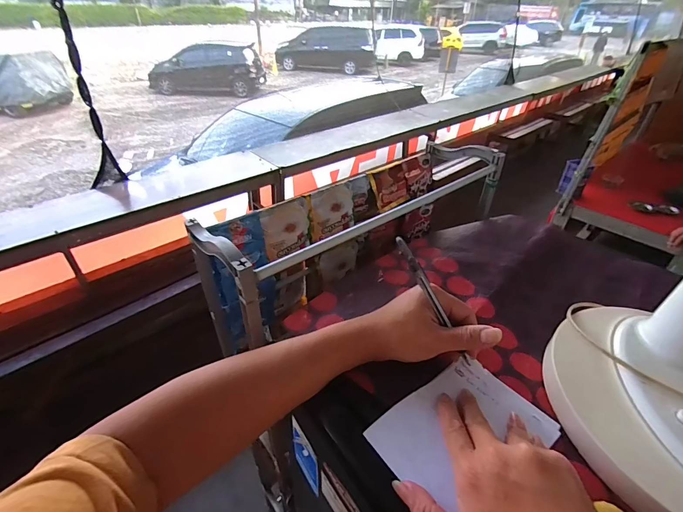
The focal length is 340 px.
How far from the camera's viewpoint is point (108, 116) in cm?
178.7

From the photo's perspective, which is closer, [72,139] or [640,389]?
[640,389]

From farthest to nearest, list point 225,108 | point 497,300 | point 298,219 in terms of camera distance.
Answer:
point 225,108 → point 298,219 → point 497,300

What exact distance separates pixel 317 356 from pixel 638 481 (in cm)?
27.9

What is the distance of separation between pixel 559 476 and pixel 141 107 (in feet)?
7.540

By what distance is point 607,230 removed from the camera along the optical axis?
164.1 cm

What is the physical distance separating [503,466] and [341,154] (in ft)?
8.081

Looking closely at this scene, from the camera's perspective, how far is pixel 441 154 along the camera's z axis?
0.682m

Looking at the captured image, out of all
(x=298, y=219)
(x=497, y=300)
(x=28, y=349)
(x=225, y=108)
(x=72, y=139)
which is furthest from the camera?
(x=225, y=108)

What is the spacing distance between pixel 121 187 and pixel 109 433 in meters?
2.022

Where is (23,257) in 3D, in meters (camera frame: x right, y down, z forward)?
(-1.430, 0.005, 1.538)

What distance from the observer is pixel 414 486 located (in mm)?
262

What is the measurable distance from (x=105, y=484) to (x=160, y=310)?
5.509ft

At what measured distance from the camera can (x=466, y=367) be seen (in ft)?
1.205

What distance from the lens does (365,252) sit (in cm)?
68.5

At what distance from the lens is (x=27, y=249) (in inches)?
60.93

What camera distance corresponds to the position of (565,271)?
0.521 m

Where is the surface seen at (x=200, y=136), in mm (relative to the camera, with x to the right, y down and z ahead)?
(-915, -779, 2220)

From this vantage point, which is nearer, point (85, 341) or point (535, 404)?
point (535, 404)

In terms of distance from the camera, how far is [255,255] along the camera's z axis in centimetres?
50.5

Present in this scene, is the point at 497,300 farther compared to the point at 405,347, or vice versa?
the point at 497,300

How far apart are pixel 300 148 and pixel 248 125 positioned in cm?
39.2

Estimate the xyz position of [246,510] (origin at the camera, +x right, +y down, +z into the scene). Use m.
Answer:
(-0.359, 0.960, 1.289)
